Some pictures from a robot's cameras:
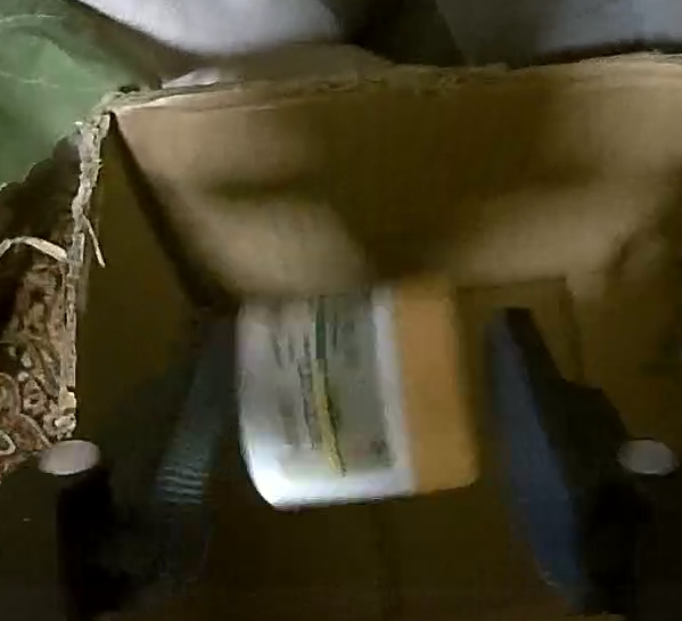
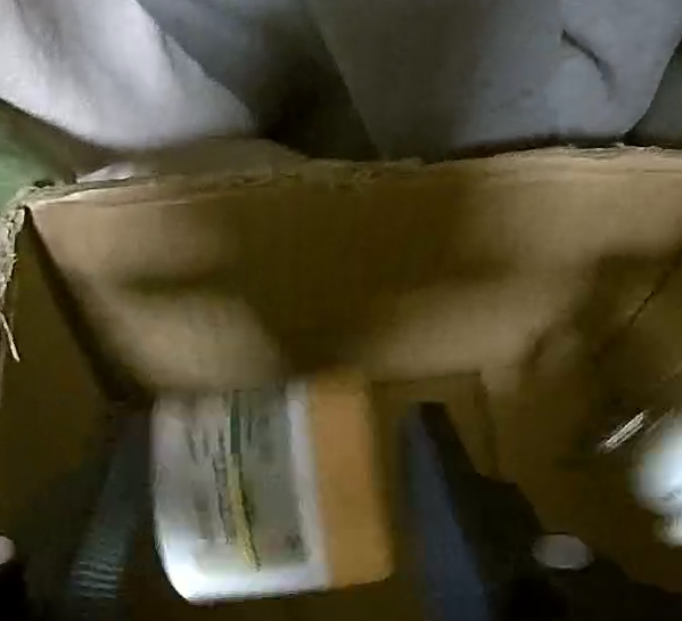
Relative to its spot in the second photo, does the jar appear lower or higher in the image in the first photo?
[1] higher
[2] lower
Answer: 1
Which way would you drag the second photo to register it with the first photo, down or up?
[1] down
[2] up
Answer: 2
